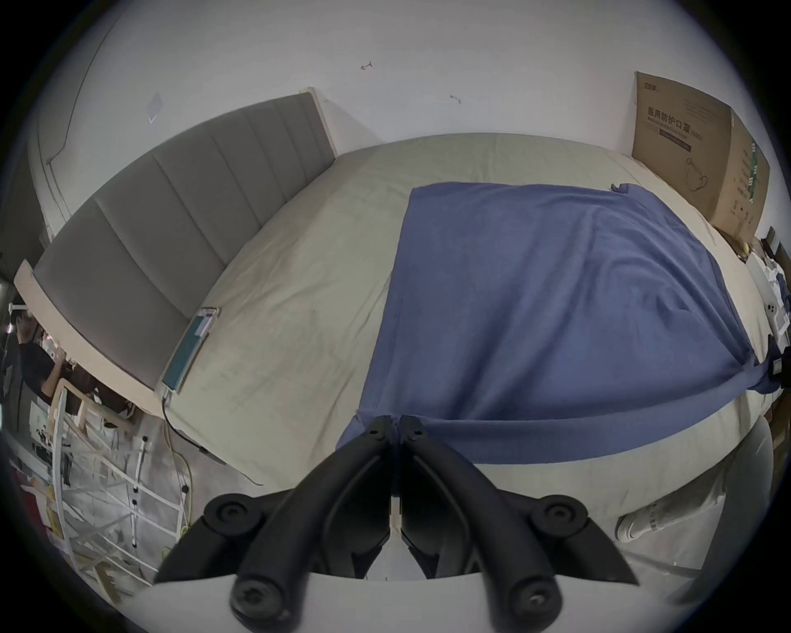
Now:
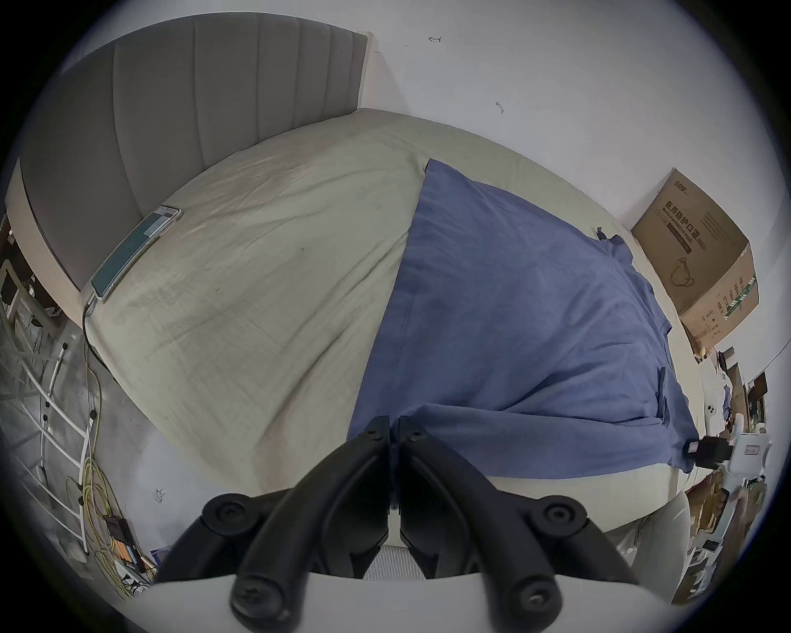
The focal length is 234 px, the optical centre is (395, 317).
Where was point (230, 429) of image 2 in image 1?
[288, 458]
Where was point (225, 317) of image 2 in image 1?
[271, 381]
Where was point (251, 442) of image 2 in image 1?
[304, 464]
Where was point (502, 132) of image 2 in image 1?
[470, 120]
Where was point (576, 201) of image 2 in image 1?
[563, 155]
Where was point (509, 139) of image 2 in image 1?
[479, 124]
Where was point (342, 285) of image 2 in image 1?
[349, 333]
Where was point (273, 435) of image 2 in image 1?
[317, 456]
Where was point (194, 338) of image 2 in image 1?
[253, 401]
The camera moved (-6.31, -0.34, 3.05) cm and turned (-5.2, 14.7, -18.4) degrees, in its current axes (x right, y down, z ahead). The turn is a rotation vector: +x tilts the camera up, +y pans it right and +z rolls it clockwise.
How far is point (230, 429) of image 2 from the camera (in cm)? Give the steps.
In image 1: (288, 458)
Lens distortion: too large to triangulate
Estimated depth ≈ 11.6 cm
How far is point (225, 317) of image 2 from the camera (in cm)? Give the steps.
In image 1: (271, 381)
Lens distortion: too large to triangulate
Estimated depth ≈ 15.6 cm
